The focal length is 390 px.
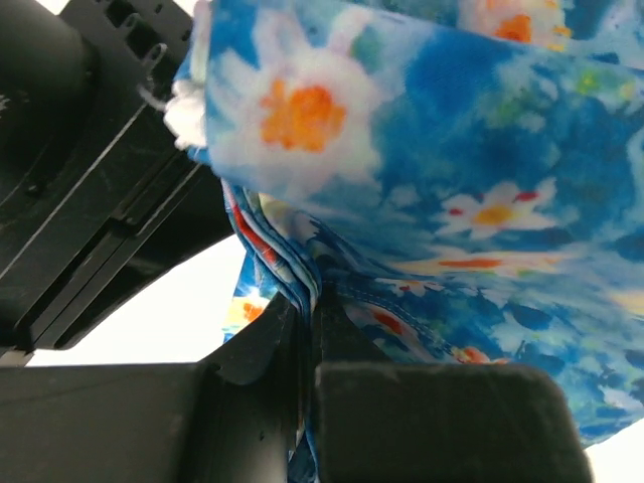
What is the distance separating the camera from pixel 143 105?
8.5 cm

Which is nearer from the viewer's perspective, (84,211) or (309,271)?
(84,211)

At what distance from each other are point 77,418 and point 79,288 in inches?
3.52

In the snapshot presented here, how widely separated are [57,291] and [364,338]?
80mm

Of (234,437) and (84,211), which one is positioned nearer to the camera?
(234,437)

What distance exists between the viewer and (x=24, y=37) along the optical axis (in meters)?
0.078

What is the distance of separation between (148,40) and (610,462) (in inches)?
9.43

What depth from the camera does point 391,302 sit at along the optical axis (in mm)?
133

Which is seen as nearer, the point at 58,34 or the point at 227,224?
the point at 58,34

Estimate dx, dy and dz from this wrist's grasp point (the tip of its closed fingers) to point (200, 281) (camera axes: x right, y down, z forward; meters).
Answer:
(-0.074, 0.006, 0.103)

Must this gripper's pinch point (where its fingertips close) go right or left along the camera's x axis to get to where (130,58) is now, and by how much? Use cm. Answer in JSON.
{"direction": "left", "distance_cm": 3.9}

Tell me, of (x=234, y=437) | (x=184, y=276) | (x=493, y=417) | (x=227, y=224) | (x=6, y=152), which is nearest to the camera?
(x=493, y=417)

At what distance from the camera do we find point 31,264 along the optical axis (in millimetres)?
91

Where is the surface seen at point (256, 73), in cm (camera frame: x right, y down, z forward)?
(-1.3, -3.2, 7.1)

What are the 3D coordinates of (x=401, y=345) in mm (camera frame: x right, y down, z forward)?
(26, 33, 132)

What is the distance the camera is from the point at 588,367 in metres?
0.125

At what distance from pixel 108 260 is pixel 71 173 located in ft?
0.090

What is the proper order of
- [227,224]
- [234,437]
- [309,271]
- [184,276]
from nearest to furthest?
[234,437] → [309,271] → [227,224] → [184,276]

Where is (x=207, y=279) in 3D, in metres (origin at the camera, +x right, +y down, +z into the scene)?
(-0.074, 0.020, 0.249)

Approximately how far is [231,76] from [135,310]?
0.898ft

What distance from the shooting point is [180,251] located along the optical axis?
0.134 m

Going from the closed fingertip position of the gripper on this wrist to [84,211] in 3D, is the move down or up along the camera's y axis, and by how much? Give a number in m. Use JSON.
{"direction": "up", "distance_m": 0.024}

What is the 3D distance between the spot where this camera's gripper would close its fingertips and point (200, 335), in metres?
0.155

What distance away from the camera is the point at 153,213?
0.341 ft

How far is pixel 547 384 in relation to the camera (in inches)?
1.29

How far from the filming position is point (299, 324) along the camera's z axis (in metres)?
0.116
